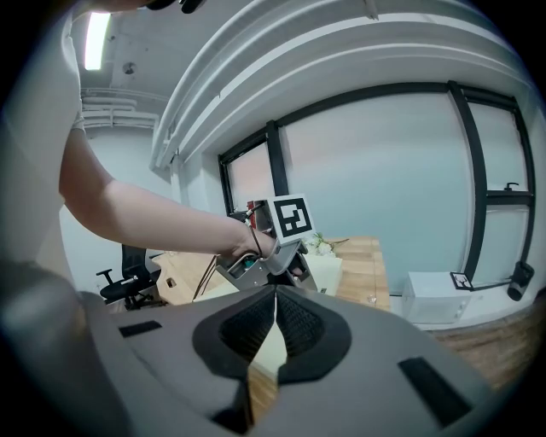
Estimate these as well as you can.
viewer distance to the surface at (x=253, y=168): 1.40 m.
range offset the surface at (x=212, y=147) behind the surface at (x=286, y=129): 0.26 m.
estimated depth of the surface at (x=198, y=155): 1.47 m.
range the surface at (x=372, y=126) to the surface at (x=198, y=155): 1.93 m.
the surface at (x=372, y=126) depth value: 0.70 m.
